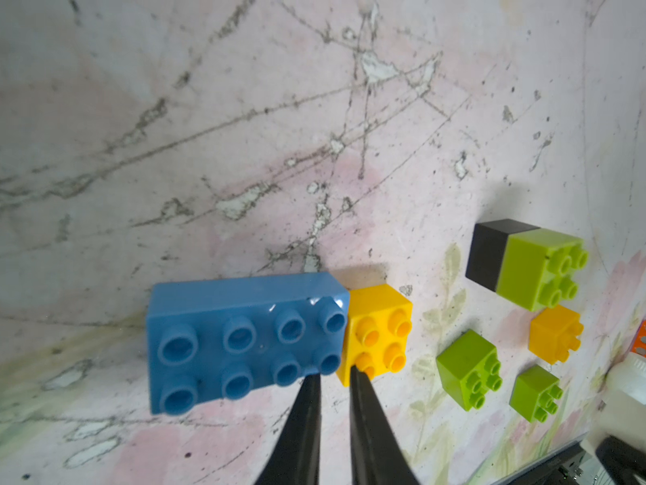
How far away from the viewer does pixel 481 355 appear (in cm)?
16.0

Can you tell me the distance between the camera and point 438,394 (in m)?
0.18

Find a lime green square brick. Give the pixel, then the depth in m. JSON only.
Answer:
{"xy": [542, 273], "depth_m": 0.120}

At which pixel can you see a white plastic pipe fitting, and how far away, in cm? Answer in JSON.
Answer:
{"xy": [634, 377], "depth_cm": 33.0}

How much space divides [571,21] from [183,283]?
0.22 m

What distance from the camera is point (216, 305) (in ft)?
0.27

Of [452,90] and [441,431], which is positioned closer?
[452,90]

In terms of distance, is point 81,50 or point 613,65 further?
point 613,65

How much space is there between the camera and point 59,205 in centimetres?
7.5

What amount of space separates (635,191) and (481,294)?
0.657ft

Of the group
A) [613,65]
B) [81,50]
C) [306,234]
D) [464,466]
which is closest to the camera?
[81,50]

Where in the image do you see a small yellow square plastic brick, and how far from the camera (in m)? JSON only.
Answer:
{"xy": [377, 331], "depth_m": 0.106}

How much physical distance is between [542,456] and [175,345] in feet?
1.52

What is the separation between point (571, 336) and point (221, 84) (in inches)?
10.91

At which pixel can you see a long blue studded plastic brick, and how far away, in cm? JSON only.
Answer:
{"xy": [243, 335], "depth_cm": 8.6}

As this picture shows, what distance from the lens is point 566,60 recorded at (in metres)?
0.14

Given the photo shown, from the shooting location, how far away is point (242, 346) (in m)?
0.08

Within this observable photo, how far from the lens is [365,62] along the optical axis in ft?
0.32

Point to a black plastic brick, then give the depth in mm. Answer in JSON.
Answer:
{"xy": [487, 255], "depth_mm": 144}

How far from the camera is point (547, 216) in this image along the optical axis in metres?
0.18

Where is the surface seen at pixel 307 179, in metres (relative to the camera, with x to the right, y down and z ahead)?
(-0.006, -0.022, 0.101)

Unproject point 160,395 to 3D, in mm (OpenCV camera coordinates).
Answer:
(-45, 40, 79)
